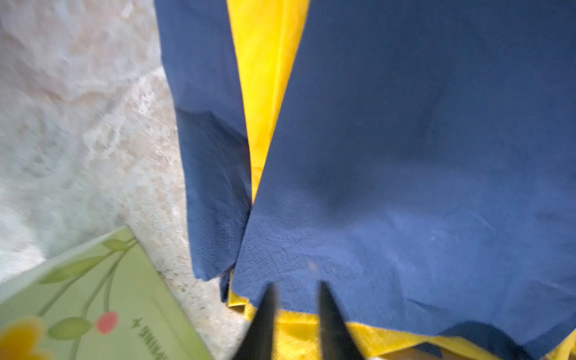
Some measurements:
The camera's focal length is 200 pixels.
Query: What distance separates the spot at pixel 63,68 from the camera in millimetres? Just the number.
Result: 151
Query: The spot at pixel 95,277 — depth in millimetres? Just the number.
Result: 151
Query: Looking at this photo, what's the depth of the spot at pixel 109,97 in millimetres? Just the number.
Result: 154
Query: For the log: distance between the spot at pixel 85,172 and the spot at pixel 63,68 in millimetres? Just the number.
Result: 76
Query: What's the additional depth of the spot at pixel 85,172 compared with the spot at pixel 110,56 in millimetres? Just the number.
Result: 27
